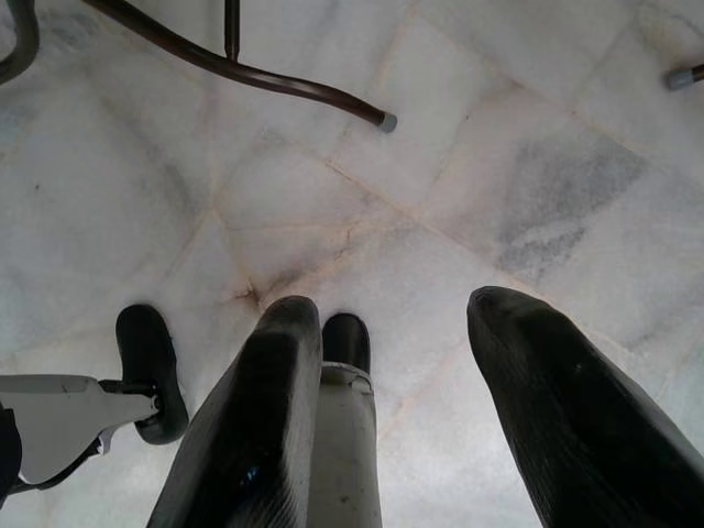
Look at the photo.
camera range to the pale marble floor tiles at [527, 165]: 64 centimeters
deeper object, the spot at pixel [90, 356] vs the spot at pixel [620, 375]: the spot at pixel [90, 356]
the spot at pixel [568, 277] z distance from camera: 63 centimeters
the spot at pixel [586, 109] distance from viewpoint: 64 centimeters
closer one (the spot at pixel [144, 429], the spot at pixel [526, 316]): the spot at pixel [526, 316]
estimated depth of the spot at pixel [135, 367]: 59 centimeters
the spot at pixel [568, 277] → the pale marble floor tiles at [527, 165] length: 17 centimeters
